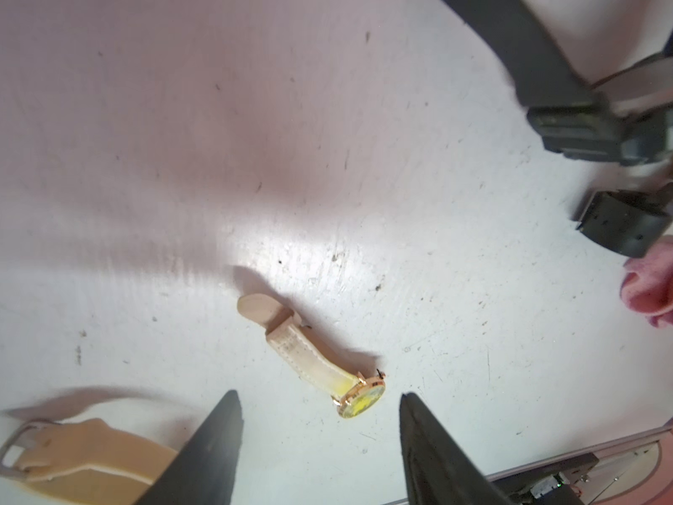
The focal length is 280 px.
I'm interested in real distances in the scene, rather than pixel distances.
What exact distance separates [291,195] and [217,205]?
0.089ft

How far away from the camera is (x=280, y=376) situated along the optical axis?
15.2 centimetres

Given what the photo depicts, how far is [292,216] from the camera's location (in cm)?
11.1

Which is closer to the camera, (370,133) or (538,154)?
(370,133)

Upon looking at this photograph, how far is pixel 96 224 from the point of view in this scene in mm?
89

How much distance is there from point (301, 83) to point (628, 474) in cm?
83.8

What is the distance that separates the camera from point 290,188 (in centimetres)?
10.5

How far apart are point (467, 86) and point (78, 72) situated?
0.126 metres

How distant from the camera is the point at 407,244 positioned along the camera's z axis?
0.446 feet

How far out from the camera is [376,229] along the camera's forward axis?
0.126 meters

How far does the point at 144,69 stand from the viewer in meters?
0.075

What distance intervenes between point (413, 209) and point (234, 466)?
11.2cm

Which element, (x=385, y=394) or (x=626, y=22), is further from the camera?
(x=385, y=394)

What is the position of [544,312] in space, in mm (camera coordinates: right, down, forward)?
(142, 39, 205)

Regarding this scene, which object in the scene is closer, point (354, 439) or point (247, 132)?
point (247, 132)

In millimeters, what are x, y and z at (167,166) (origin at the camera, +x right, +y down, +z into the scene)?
(-55, -26, 88)

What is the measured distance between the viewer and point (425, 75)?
4.01 inches

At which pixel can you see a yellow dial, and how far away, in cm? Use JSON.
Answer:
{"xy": [361, 400], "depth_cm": 16.6}
